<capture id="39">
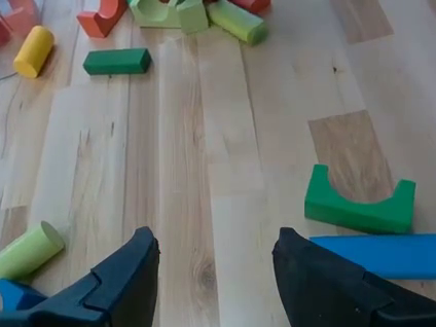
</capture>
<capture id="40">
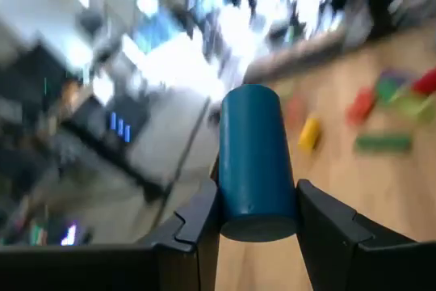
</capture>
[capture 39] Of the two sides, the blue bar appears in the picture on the right.
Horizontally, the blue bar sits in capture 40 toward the left.
